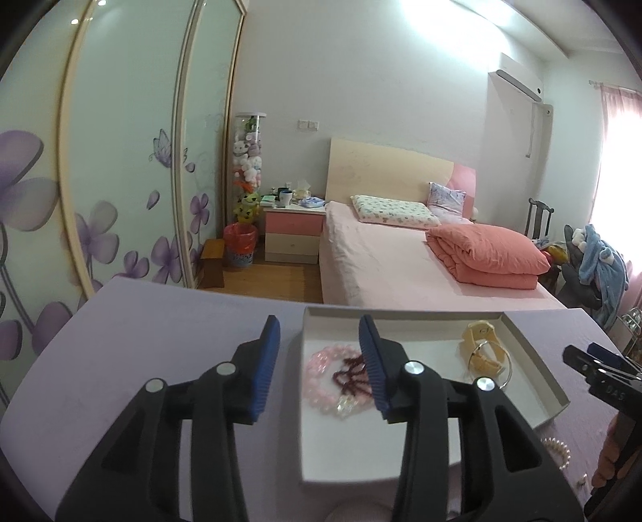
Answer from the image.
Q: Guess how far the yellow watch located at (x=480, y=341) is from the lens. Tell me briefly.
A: From the lens, the yellow watch located at (x=480, y=341) is about 0.271 meters away.
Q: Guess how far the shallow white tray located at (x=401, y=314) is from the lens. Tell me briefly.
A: From the lens, the shallow white tray located at (x=401, y=314) is about 0.309 meters away.
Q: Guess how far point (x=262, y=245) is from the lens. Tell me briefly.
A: From the lens, point (x=262, y=245) is about 2.004 meters away.
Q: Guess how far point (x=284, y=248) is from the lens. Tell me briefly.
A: From the lens, point (x=284, y=248) is about 1.929 meters away.
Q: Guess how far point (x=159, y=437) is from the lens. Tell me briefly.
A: From the lens, point (x=159, y=437) is about 0.047 meters away.
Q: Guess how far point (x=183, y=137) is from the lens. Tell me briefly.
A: From the lens, point (x=183, y=137) is about 1.066 meters away.
